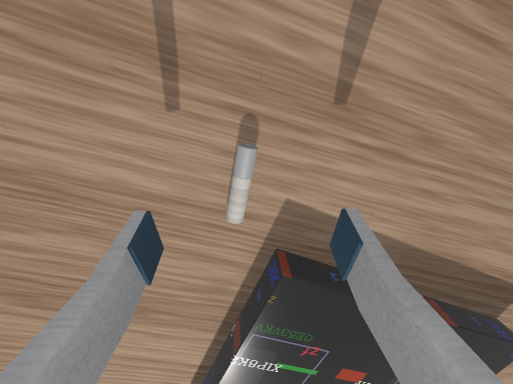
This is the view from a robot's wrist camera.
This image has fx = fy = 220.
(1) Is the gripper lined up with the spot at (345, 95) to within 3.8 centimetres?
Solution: no
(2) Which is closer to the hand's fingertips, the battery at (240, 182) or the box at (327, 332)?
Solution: the battery
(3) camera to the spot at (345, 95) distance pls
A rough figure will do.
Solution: 11 centimetres
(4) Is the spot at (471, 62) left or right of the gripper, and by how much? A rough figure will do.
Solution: right by 11 centimetres
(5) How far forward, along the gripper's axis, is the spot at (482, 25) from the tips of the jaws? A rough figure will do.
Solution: 6 centimetres
